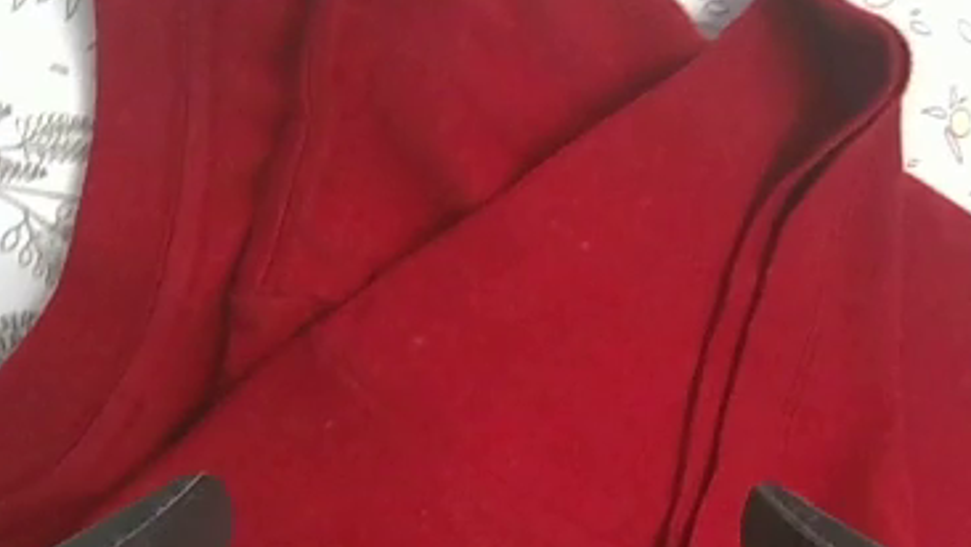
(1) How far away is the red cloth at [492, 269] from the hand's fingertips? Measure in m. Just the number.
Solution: 0.085
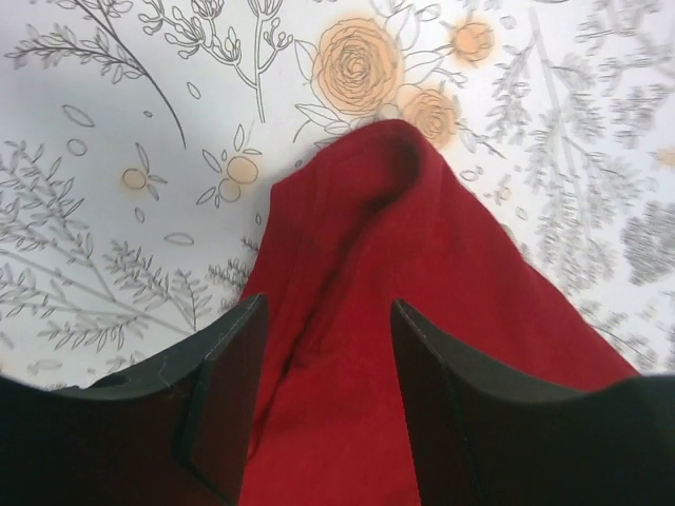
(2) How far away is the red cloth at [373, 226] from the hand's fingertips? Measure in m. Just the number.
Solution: 0.049
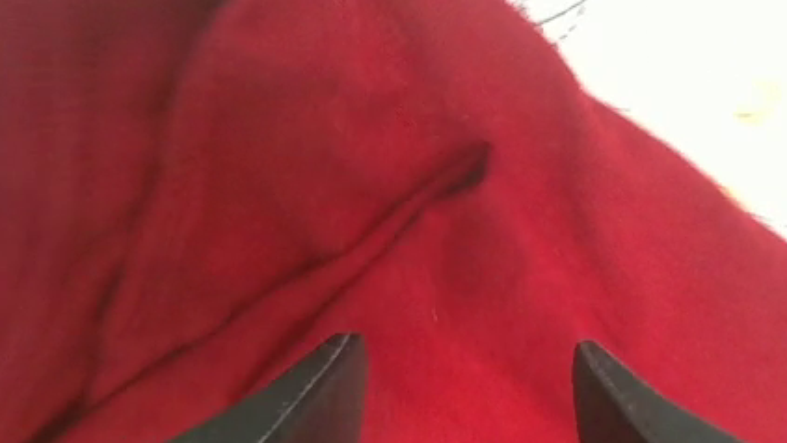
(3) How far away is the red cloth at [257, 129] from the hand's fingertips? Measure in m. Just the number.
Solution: 0.062
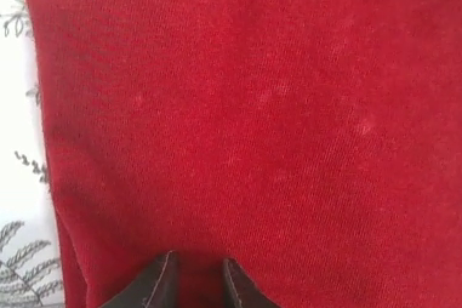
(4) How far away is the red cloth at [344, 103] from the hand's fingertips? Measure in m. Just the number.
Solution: 0.067
